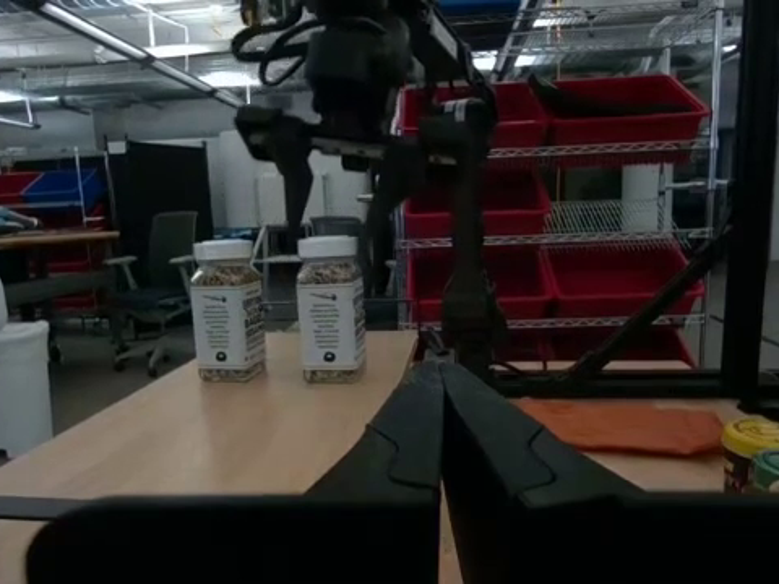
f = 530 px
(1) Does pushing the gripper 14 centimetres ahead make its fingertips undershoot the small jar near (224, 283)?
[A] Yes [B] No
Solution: [A]
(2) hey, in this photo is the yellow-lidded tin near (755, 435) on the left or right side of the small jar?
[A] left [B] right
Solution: [B]
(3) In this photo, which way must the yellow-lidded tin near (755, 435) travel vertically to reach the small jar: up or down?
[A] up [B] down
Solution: [A]
